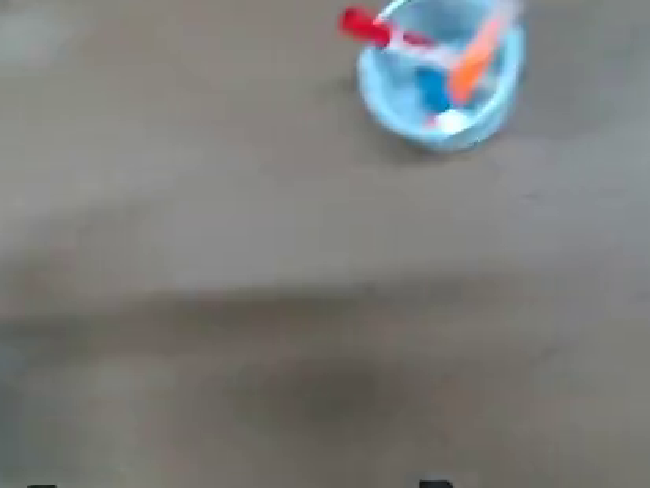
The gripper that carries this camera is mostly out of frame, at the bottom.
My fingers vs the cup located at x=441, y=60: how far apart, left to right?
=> right 10.8 cm
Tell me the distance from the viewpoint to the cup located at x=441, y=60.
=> about 37.7 cm
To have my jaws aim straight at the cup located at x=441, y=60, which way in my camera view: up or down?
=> up
